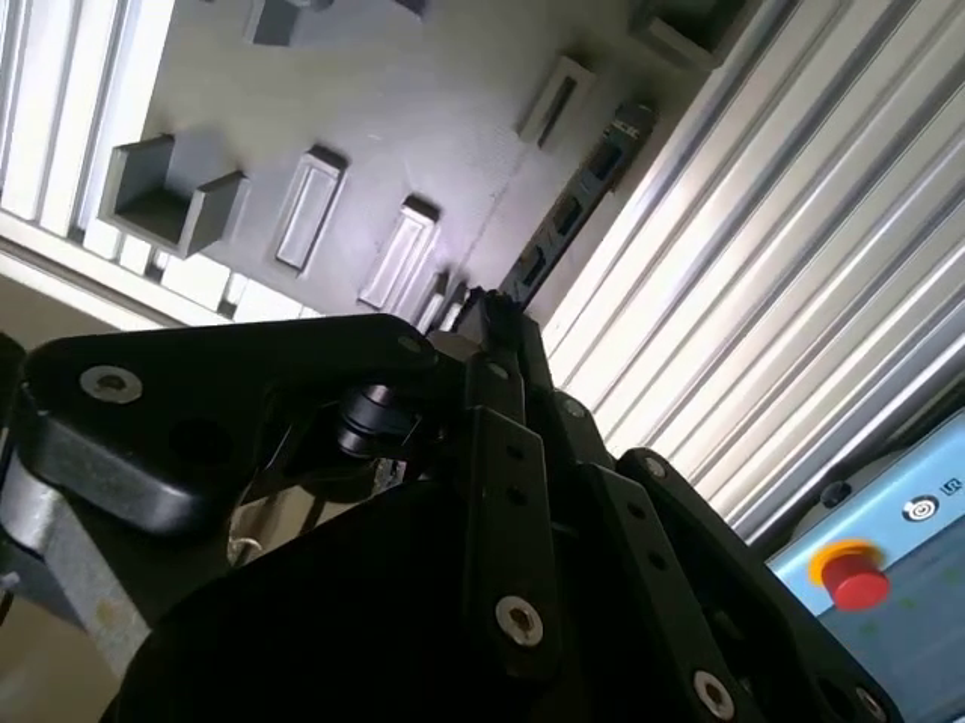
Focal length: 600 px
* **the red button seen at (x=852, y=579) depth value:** 30.1 centimetres
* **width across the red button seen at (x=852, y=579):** 2.7 centimetres
